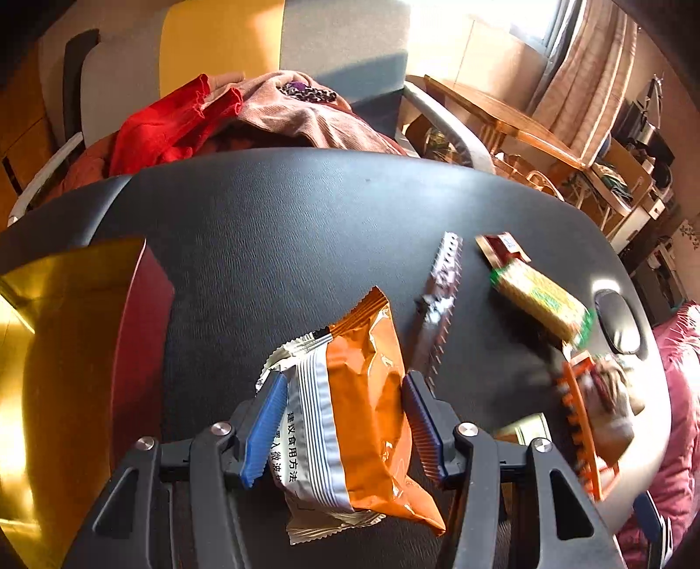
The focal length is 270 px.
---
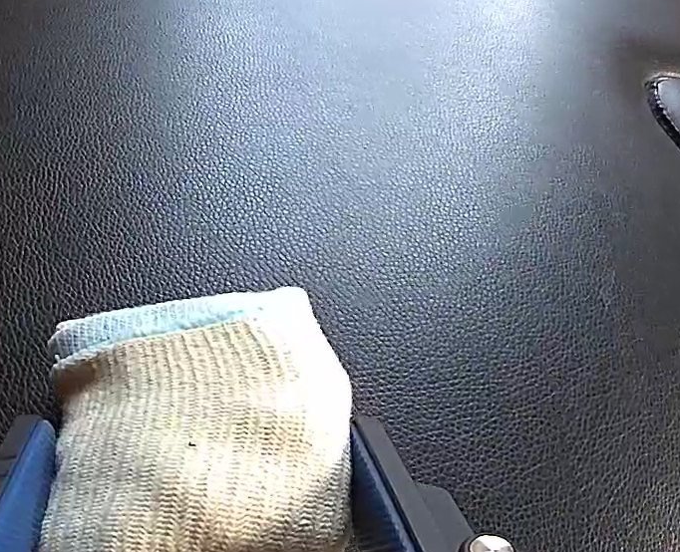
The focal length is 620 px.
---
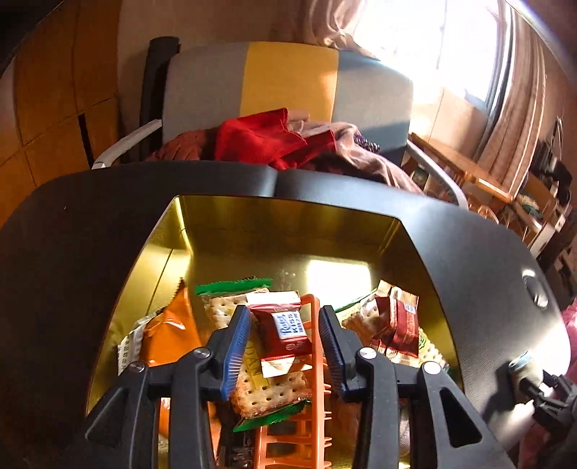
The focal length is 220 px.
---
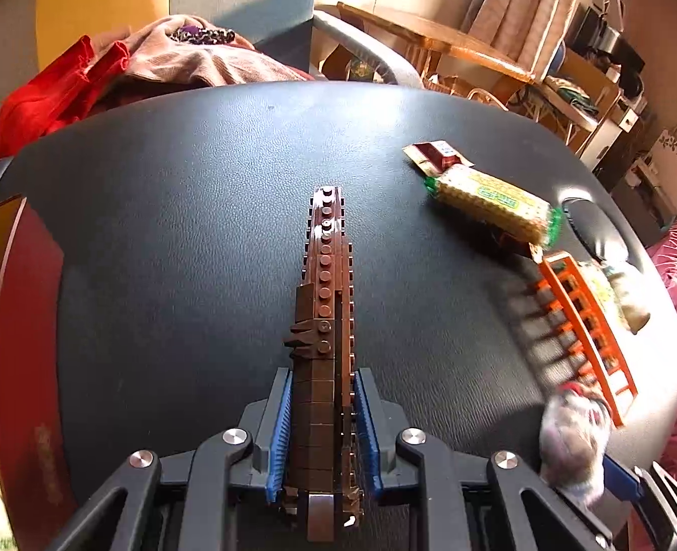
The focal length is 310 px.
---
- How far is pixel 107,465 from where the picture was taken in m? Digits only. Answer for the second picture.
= 0.099
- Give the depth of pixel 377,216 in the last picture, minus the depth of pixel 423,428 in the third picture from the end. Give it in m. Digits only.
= 0.047
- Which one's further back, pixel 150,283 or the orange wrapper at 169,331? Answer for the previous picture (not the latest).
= pixel 150,283
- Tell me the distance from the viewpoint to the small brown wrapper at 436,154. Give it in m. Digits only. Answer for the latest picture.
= 0.243
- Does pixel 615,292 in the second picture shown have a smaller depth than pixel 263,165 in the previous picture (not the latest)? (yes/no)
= Yes
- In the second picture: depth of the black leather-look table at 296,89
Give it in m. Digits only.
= 0.245
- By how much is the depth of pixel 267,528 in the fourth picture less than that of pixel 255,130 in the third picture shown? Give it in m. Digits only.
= 0.569
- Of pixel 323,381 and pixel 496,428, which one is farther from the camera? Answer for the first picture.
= pixel 496,428
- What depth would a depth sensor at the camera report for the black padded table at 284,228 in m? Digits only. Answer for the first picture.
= 0.223
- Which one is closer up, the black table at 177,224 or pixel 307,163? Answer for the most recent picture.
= black table at 177,224
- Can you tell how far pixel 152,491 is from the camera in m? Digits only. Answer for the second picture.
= 0.095
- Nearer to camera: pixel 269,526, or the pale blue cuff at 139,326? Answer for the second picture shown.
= pixel 269,526
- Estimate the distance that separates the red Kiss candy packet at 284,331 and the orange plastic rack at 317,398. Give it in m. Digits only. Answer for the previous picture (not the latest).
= 0.046
